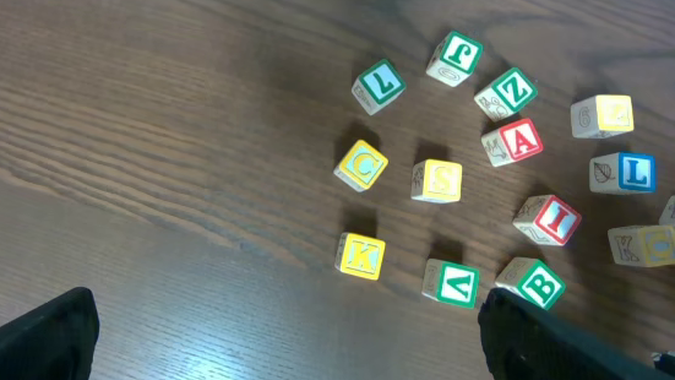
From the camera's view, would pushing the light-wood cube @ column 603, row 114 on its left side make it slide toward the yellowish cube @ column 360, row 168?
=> no
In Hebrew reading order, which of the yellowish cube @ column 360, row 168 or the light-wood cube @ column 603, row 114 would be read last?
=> the yellowish cube
